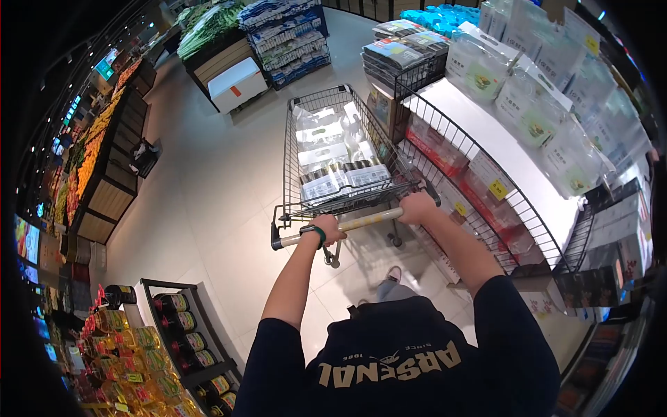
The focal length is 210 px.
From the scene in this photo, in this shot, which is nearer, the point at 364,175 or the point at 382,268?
the point at 364,175

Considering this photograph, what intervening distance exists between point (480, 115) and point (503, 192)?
0.311m

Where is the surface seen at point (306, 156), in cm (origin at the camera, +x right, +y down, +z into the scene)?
(-16.2, -24.7, 96.0)

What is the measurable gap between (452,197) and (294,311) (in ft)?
2.216

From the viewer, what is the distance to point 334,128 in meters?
1.012

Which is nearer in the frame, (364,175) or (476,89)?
(476,89)

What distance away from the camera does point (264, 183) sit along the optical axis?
1.604m

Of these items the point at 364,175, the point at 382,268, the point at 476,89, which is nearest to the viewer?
the point at 476,89

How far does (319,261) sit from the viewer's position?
59.19 inches

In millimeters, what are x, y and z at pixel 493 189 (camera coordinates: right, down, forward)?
(439, -59, 503)

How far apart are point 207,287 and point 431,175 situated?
1819 millimetres

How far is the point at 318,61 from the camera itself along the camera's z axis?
6.691 feet

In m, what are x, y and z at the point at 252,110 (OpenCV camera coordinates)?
(-0.975, -1.090, 2.012)

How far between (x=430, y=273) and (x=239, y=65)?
261.3 cm

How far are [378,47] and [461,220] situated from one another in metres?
0.780

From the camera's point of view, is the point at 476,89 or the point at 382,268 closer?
the point at 476,89

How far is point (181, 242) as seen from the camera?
167.7 cm

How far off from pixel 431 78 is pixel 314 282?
1.420m

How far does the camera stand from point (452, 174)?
0.770m

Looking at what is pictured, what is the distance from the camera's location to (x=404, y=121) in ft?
2.533

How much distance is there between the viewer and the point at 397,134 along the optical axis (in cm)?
82.7

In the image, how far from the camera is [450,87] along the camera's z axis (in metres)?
0.625

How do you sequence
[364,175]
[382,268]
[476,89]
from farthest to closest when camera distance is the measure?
1. [382,268]
2. [364,175]
3. [476,89]
